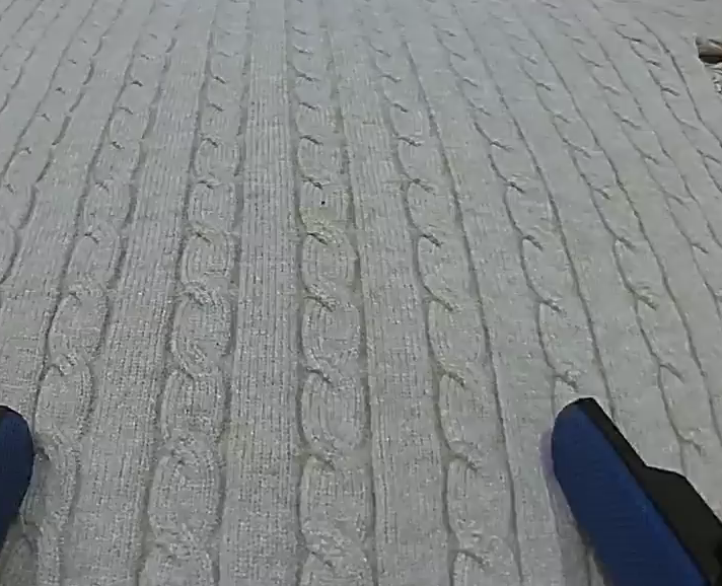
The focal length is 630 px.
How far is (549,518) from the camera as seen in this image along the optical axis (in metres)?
0.106

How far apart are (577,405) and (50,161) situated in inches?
5.82

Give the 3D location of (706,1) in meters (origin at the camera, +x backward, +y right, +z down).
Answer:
(-0.300, 0.209, -0.164)

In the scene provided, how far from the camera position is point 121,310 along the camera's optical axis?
12.7 centimetres

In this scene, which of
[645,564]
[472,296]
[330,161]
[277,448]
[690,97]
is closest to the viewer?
[645,564]

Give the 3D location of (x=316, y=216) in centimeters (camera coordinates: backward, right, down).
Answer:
(-15.0, -1.1, -1.8)

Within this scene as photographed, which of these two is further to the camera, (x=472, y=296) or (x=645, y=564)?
(x=472, y=296)

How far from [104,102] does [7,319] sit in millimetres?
88

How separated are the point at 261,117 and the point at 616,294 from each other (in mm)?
110

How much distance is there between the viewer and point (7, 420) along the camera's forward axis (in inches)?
3.85

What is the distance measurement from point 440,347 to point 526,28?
0.165 metres

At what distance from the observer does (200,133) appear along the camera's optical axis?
169 millimetres

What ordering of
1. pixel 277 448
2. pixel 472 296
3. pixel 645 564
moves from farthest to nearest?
pixel 472 296
pixel 277 448
pixel 645 564

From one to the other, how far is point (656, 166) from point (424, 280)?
9.2 centimetres

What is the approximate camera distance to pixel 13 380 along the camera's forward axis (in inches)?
4.44

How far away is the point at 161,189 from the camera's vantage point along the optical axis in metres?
0.153

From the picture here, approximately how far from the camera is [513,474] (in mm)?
111

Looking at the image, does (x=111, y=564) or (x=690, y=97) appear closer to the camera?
(x=111, y=564)

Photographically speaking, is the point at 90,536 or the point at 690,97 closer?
the point at 90,536

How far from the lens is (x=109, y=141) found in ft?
0.544

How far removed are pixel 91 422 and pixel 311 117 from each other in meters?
0.109

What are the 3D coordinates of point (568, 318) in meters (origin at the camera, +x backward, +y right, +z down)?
(-0.136, 0.047, 0.006)

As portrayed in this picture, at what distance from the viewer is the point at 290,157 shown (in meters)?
0.164
